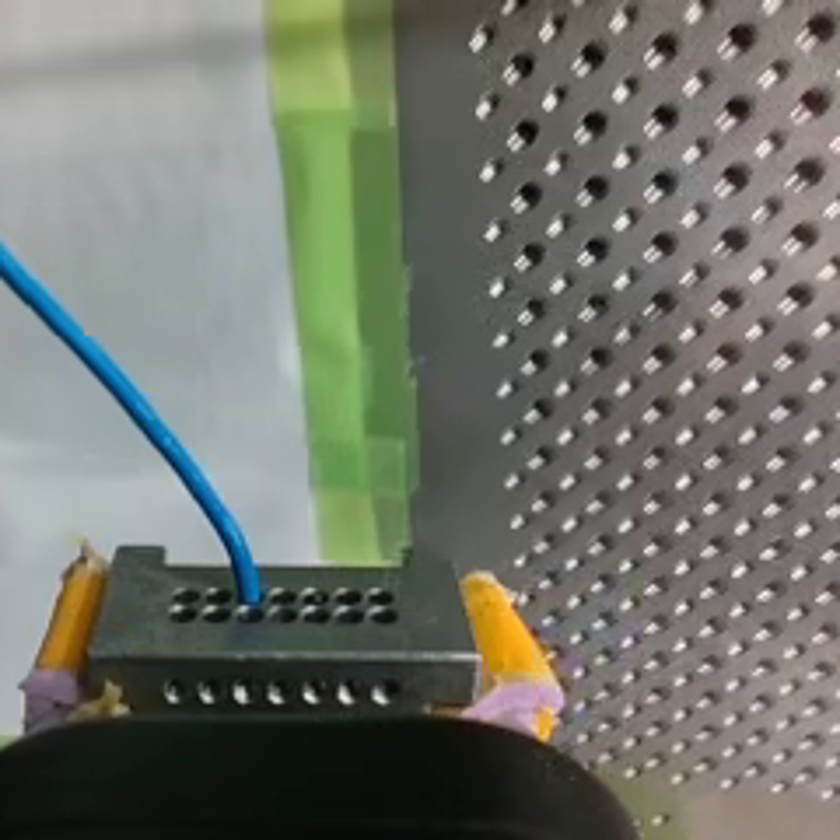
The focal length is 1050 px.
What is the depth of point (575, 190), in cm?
33.3
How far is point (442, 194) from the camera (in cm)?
34.7
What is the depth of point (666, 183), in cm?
32.8
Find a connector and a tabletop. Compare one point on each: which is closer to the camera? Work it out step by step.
Connector: at (278, 628), depth ~ 11.5 cm
Tabletop: at (750, 351), depth ~ 34.7 cm
Compare the depths: 11.5 < 34.7
Closer: connector
